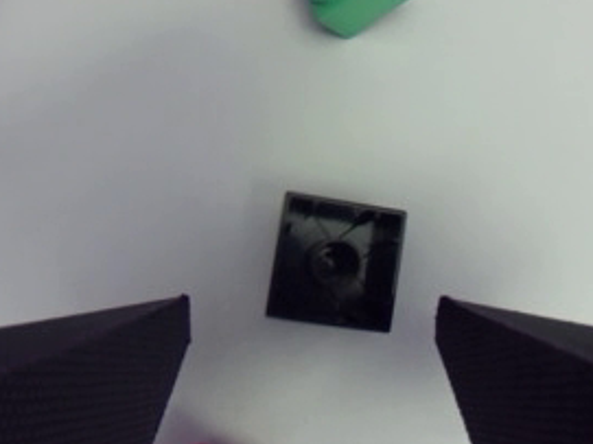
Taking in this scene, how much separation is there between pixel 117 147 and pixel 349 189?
8.6cm

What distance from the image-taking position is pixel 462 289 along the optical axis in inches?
5.56

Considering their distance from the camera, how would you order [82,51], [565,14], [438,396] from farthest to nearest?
1. [82,51]
2. [565,14]
3. [438,396]

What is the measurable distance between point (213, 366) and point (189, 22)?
0.420 feet

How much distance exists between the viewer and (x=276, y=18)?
17.5cm

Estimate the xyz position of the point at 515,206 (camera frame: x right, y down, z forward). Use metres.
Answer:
(0.067, -0.004, 0.144)

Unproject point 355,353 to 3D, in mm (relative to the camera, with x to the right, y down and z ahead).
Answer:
(17, 39, 142)

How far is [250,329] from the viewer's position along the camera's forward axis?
150 mm

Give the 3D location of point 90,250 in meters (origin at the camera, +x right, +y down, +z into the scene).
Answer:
(-0.072, 0.011, 0.165)

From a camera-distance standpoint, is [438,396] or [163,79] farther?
[163,79]

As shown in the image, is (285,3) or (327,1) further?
(285,3)

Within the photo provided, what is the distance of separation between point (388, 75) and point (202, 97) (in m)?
0.066

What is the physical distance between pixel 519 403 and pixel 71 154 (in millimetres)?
170

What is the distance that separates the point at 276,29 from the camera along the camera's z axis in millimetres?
174

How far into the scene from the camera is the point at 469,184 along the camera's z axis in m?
0.148

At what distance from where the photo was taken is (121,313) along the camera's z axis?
0.306ft

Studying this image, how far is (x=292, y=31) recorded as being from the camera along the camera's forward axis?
0.566 feet

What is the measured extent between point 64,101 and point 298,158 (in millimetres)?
103

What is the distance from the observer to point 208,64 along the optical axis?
0.575ft

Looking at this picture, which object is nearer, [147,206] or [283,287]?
[283,287]

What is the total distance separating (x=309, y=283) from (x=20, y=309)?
4.41 inches

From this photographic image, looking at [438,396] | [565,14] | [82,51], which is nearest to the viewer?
[438,396]

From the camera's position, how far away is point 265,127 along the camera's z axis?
0.540 feet
